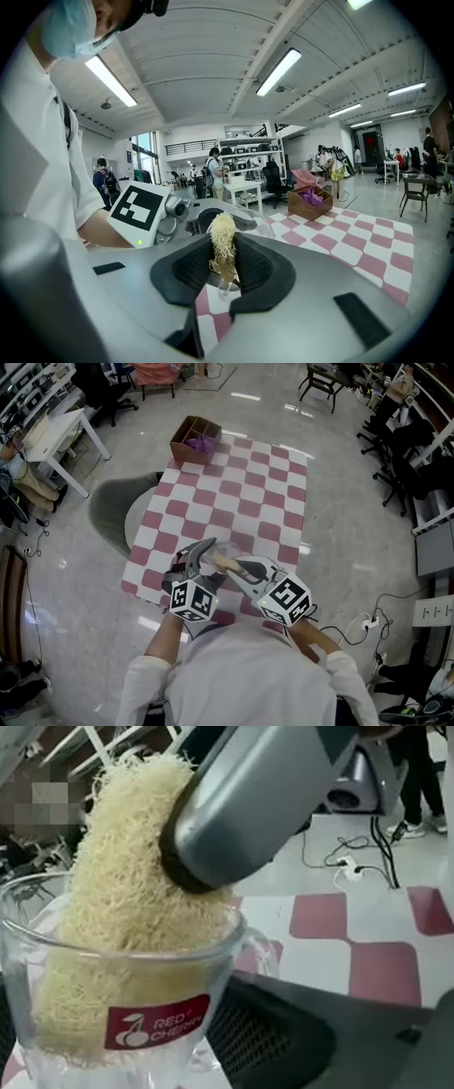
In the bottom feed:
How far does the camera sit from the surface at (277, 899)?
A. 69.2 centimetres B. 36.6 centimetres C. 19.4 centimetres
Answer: B
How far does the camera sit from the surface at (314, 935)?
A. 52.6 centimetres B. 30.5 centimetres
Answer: B
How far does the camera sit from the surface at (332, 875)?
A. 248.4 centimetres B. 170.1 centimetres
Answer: B
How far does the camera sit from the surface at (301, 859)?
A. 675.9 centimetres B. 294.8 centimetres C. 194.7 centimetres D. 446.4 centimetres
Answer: C
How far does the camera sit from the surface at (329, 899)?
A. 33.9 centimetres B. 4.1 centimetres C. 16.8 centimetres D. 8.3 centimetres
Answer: A
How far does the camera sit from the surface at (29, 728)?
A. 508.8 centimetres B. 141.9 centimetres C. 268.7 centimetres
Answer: C
